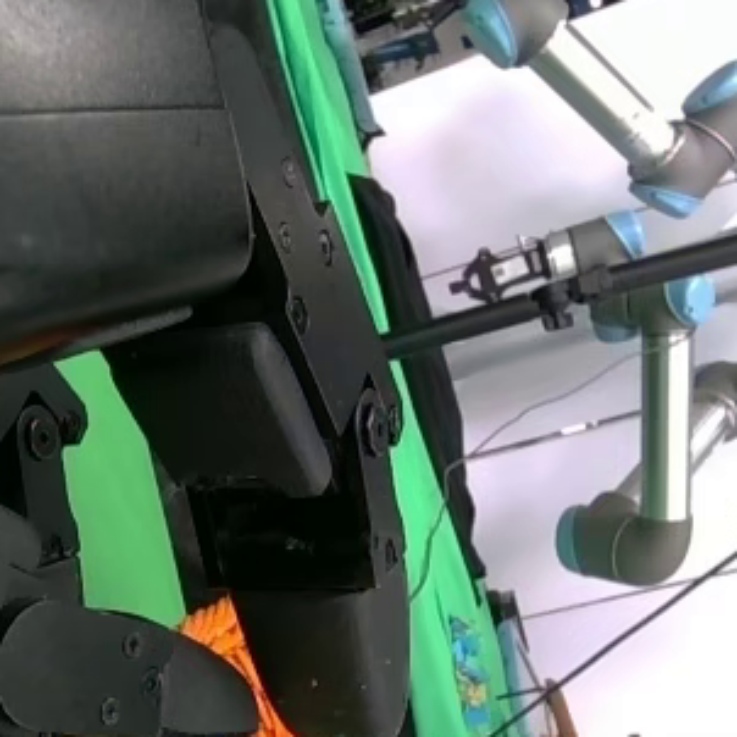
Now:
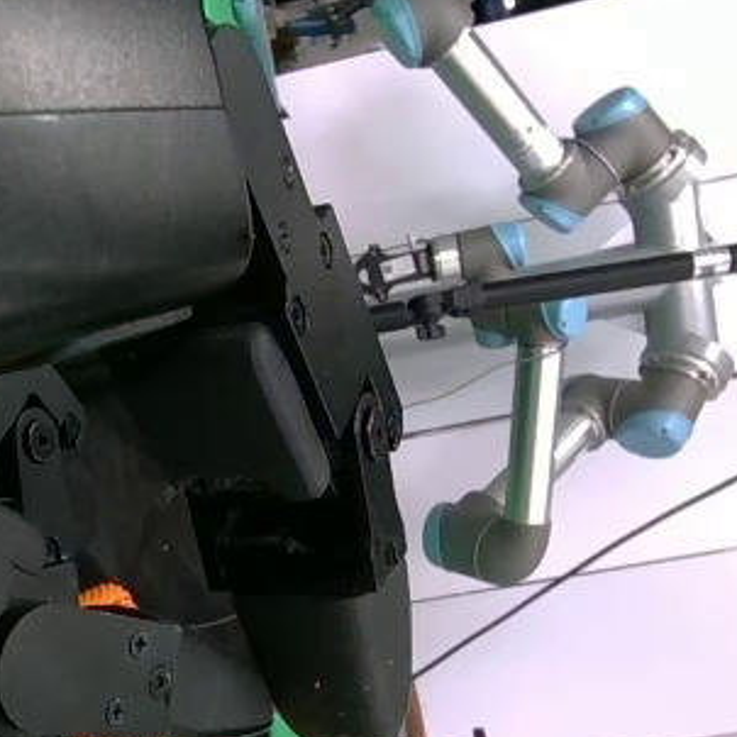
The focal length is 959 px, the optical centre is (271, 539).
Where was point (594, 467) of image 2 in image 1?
[733, 457]
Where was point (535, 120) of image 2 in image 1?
[641, 106]
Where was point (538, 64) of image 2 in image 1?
[638, 49]
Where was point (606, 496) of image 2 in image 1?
out of view
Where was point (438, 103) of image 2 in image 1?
[538, 102]
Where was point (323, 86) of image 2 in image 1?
[418, 101]
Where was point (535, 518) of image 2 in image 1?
[674, 515]
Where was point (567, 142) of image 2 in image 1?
[677, 124]
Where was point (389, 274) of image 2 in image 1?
[501, 277]
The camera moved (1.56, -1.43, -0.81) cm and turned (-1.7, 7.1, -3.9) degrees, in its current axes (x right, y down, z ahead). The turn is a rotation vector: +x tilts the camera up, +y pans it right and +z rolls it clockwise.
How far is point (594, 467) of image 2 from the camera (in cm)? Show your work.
Same point in image 1: (733, 457)
Lens distortion: small
Without the rotation = (733, 457) rotated by (1.7, -7.1, 3.9) degrees = (600, 459)
Shift in y = 459 - 467 = -8 px, too small to triangulate
Estimated depth ≈ 209.1 cm
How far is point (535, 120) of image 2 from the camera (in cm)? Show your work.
Same point in image 1: (641, 106)
Lens distortion: small
Without the rotation = (641, 106) rotated by (1.7, -7.1, 3.9) degrees = (542, 111)
Shift in y = 111 - 120 = -9 px, too small to triangulate
Estimated depth ≈ 156.5 cm
